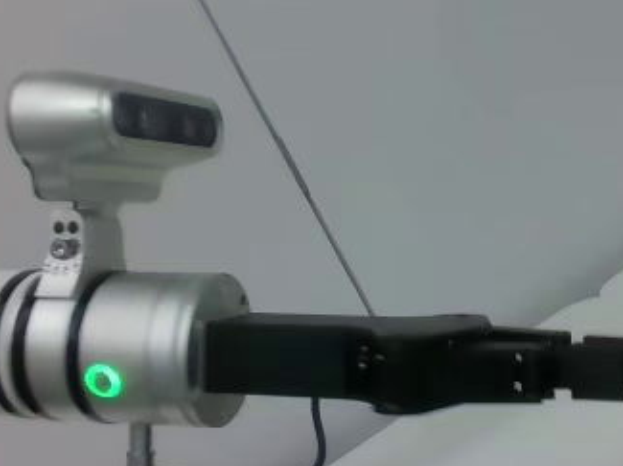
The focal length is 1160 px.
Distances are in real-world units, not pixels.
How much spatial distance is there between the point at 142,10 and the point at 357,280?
25.4 cm

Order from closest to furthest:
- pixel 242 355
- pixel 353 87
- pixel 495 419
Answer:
pixel 242 355 < pixel 495 419 < pixel 353 87

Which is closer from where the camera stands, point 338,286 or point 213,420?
point 213,420

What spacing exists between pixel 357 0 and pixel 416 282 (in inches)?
8.69

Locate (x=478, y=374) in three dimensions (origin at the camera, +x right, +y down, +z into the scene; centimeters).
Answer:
(6.3, 5.4, 43.6)

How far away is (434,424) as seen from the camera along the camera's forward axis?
82.1 cm

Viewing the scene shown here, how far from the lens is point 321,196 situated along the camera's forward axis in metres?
0.87

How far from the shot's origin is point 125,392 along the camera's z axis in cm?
44.9

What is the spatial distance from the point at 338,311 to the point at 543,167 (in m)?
0.21

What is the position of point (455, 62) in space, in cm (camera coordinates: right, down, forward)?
(11.2, -13.3, 89.8)

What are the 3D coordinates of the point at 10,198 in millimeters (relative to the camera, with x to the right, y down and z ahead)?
(-202, -23, 800)

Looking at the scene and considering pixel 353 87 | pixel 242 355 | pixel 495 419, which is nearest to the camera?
pixel 242 355

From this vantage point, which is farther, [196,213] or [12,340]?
[196,213]

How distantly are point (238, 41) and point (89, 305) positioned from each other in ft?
1.39

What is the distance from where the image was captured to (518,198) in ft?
3.02

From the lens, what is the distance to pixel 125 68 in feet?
2.69

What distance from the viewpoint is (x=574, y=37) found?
3.043 feet

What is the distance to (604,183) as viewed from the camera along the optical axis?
943mm

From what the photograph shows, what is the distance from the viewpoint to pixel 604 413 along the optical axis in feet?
2.26

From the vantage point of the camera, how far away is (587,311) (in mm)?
872

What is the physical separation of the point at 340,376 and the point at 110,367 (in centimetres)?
8.8

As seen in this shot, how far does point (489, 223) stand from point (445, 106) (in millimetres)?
100

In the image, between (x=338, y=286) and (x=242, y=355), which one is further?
(x=338, y=286)
